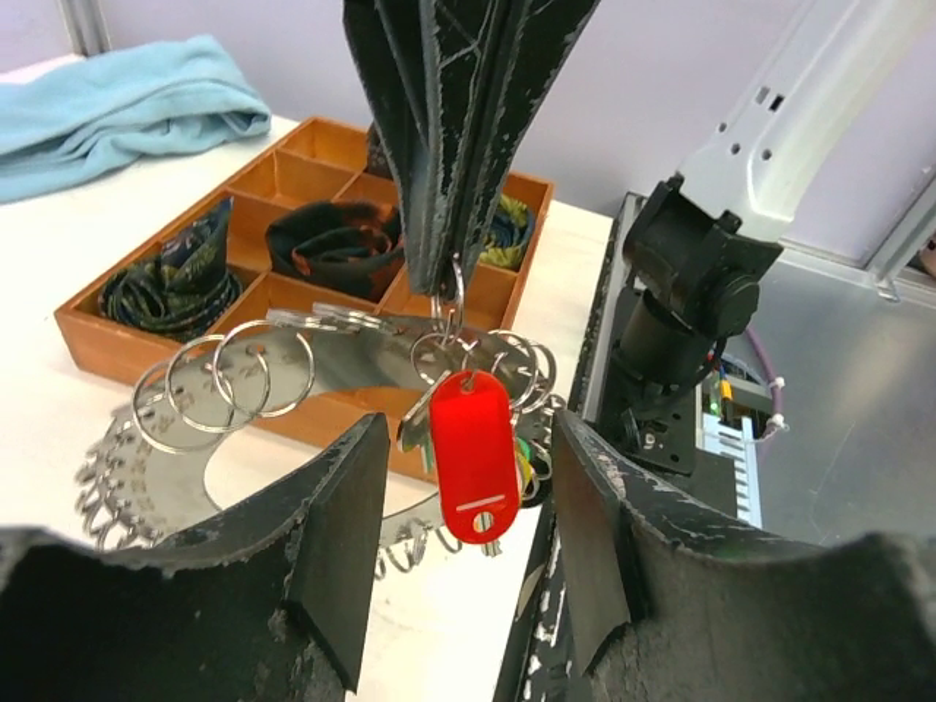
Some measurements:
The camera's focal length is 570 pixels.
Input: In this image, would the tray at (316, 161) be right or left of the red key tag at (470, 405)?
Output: left
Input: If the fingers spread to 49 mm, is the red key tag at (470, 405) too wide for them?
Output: no
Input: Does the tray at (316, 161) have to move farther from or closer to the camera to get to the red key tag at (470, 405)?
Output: closer
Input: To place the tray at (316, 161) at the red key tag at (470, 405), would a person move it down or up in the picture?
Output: down
